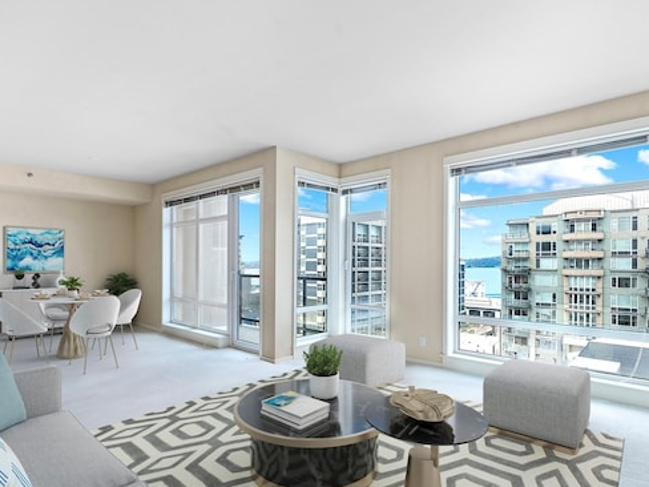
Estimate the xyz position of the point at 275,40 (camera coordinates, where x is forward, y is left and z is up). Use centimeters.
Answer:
(245, 29, 124)

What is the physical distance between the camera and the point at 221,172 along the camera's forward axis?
546 centimetres

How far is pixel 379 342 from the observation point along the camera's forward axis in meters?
3.70

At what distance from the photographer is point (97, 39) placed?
2454 millimetres

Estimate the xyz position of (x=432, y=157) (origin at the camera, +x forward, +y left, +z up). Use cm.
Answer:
(445, -123, 96)

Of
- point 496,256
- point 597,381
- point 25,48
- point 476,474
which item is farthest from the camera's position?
point 496,256

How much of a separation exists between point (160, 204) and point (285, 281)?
3.15 meters

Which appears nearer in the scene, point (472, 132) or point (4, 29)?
point (4, 29)

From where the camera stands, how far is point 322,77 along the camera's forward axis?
2.93 meters

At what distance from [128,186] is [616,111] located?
656cm

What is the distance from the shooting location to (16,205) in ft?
20.2

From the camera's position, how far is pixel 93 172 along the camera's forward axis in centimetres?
594

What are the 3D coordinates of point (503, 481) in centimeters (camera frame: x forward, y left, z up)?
(205, -95, -127)

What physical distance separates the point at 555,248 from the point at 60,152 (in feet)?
18.5

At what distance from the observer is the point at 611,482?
2.04 metres

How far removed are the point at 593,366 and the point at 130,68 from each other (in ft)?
14.7

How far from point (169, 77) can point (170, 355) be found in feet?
10.9

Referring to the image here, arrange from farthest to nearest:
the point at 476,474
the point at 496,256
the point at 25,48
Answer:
the point at 496,256 > the point at 25,48 > the point at 476,474

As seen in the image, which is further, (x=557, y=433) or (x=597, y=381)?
(x=597, y=381)

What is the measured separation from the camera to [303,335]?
16.4ft

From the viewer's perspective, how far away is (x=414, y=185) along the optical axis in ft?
15.1

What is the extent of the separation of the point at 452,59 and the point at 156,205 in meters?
5.55
